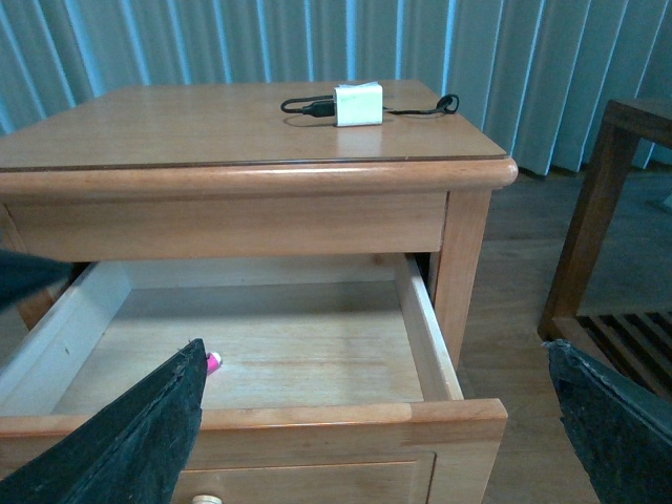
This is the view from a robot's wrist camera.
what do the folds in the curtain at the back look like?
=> vertical pleats
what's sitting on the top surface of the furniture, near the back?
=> It's a small white block, likely a charger, with a black cable.
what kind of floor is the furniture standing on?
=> a brown wooden floor
Of pixel (249, 321) and the nightstand at (473, 240), which has the smaller depth?
=> I'd say the nightstand at (473, 240).
distance camera pixel (97, 318)
A rough figure will do.
=> Around 44 centimetres.
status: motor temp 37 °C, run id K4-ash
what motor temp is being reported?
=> The motor temp is 37 °C.
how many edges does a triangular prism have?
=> nine edges
